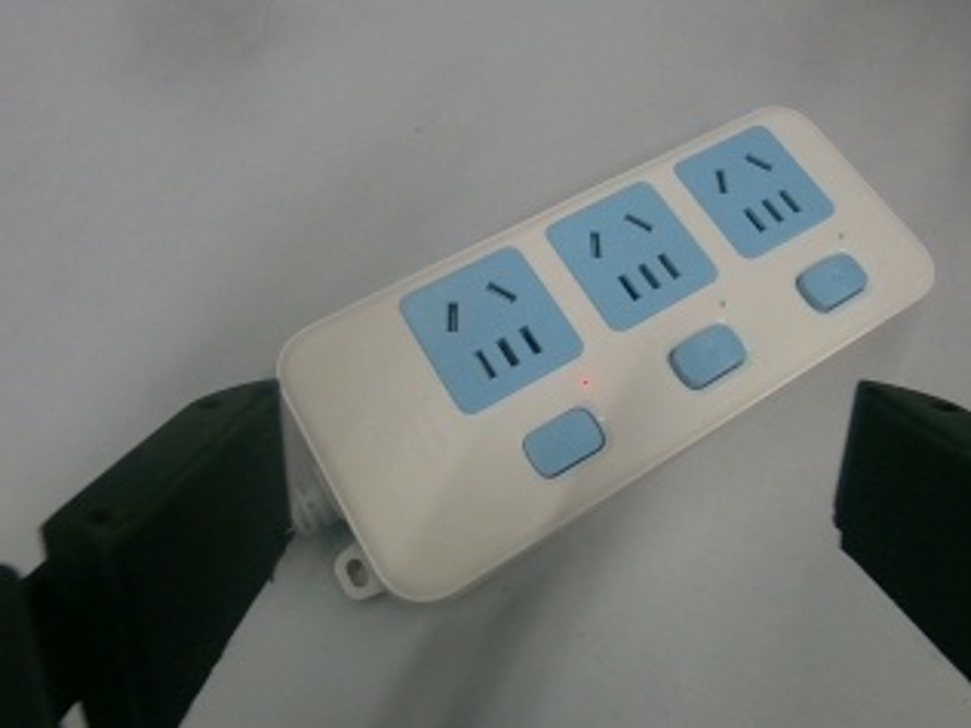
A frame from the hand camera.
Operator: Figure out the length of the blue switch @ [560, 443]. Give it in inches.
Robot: It's about 0.7 inches long.
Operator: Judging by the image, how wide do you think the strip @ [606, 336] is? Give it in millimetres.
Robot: Looks like 70 millimetres.
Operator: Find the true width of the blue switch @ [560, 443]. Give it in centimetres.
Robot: I'd estimate 1.1 centimetres.
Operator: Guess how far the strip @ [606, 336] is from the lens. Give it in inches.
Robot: Depth: 6.4 inches.
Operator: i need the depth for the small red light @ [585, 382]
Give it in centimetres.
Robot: Depth: 15.9 centimetres.
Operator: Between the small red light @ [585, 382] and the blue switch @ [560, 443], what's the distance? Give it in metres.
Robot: Around 0.016 metres.
